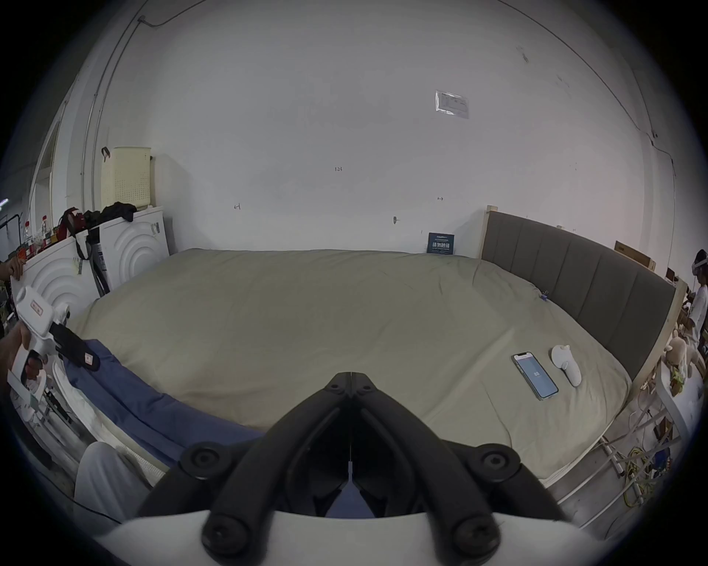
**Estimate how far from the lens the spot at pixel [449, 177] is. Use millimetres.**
1057

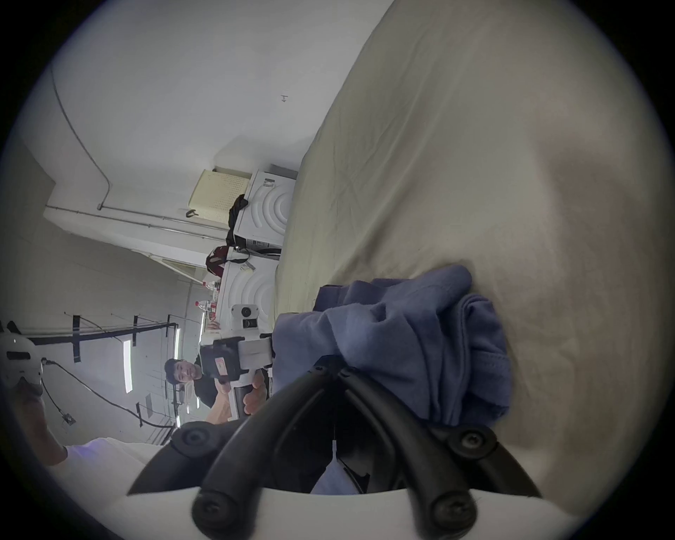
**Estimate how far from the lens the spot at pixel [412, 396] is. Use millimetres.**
72

